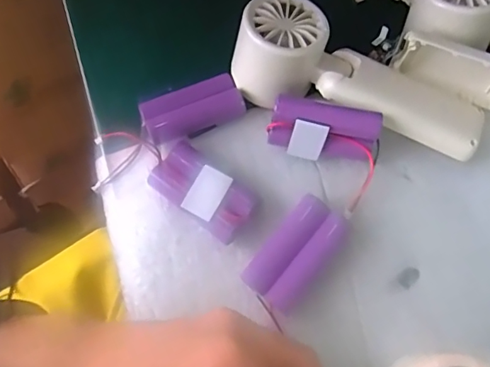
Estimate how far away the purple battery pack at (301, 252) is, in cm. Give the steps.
Edge pixels: (340, 215), (269, 303)
Actual span ≈ 6.9 cm
Span in the image = √((340 - 269)² + (303 - 215)²) = 113 px
Focal length ≈ 480 px
Depth = focal length · actual span / span in the image = 480 · 6.9 / 113 = 29.3 cm
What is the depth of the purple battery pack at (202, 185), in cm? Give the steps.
Edge pixels: (163, 159), (244, 222)
Actual span ≈ 6.4 cm
Span in the image = √((244 - 163)² + (222 - 159)²) = 103 px
Depth = focal length · actual span / span in the image = 480 · 6.4 / 103 = 29.8 cm
